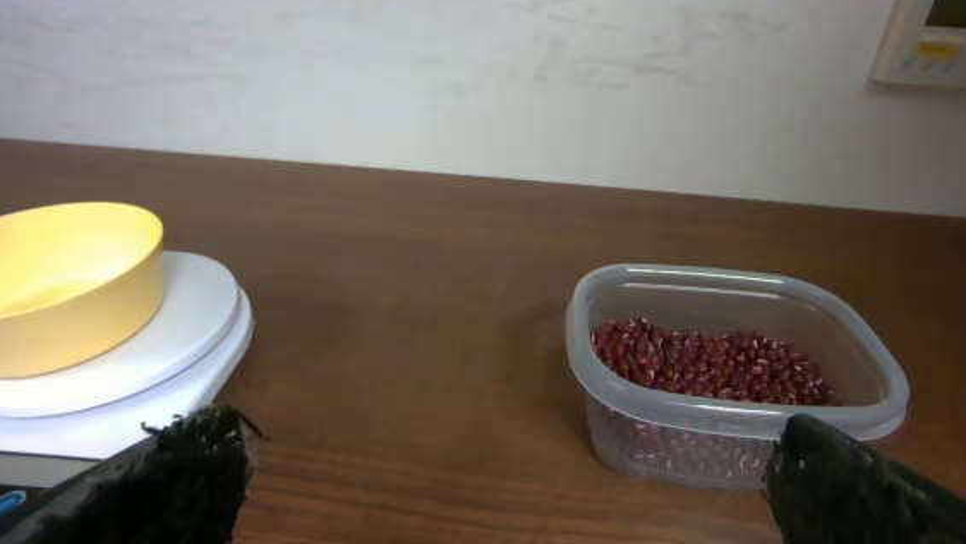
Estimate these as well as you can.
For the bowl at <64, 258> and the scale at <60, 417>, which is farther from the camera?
The bowl.
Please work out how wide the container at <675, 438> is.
0.157 m.
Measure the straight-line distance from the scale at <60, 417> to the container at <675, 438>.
0.301 m.
